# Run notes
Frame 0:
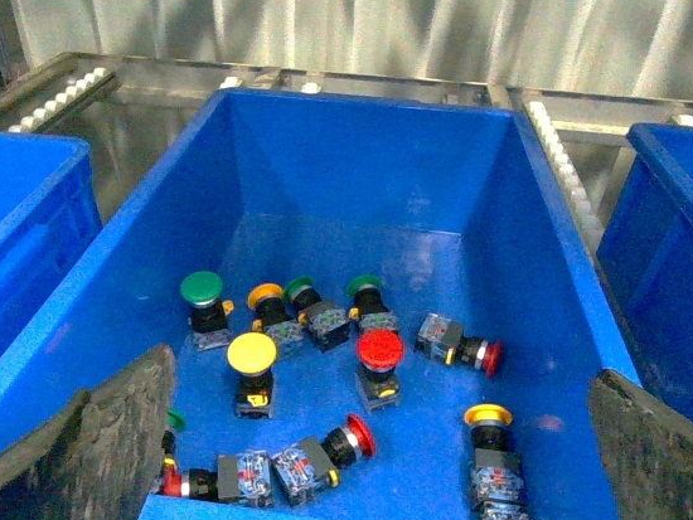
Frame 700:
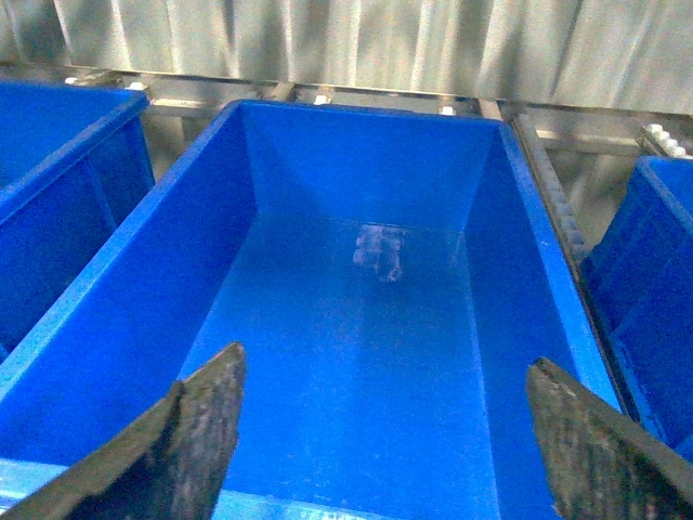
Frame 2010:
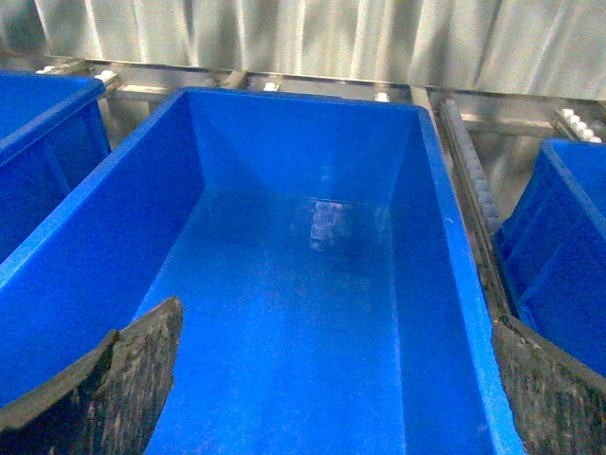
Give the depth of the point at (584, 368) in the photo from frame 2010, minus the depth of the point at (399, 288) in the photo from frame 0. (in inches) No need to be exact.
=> -20 in
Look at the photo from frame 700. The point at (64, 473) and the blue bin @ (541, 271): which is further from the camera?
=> the blue bin @ (541, 271)
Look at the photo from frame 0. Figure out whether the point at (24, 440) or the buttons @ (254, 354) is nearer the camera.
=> the point at (24, 440)
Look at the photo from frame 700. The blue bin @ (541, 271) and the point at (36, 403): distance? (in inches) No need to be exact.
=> 14 in
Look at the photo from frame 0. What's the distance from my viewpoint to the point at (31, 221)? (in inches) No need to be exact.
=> 15 in
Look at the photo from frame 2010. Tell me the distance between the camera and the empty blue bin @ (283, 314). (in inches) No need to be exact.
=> 18 in
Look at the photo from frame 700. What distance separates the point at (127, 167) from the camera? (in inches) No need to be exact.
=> 21 in
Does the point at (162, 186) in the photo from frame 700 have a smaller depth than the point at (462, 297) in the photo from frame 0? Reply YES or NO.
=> YES
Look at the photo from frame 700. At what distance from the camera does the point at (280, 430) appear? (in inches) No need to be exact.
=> 15 in
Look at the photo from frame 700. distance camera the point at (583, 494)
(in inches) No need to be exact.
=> 3 in
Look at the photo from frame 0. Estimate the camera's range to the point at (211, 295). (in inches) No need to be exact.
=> 18 in
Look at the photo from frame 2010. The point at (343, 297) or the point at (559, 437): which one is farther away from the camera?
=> the point at (343, 297)
